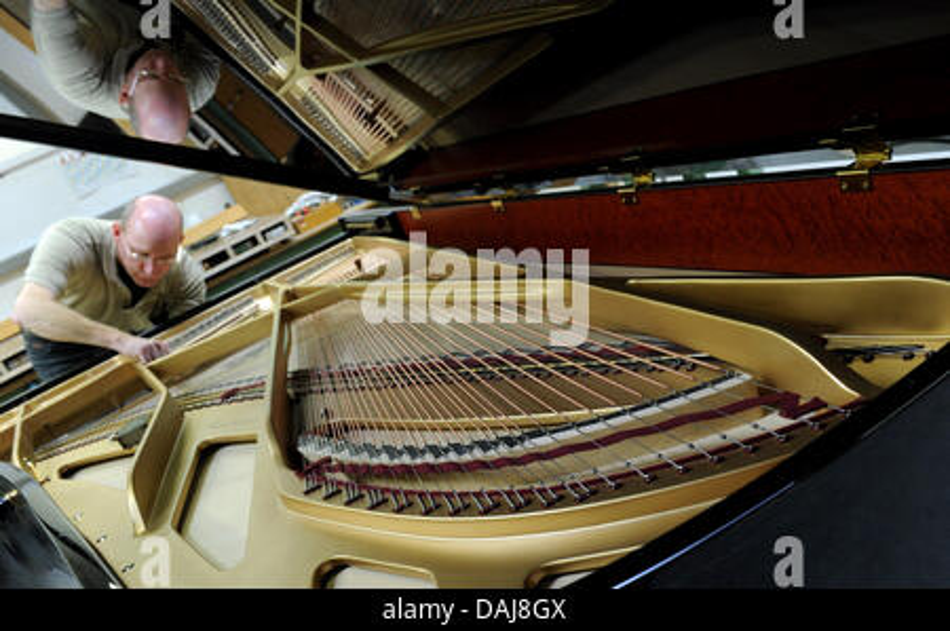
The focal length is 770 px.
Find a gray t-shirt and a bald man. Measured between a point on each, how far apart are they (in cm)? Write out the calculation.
Gray t-shirt: pixel (100, 277), depth: about 250.5 cm
Bald man: pixel (106, 288), depth: about 252.7 cm
Gap across the image: about 3.5 cm
Depth gap = 252.7 - 250.5 = 2.2 cm
Total distance = sqrt(gap across the image^2 + depth gap^2) = sqrt(3.5^2 + 2.2^2) = 4.1 cm
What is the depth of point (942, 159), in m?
1.049
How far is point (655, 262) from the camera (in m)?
1.411
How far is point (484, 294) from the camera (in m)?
1.590
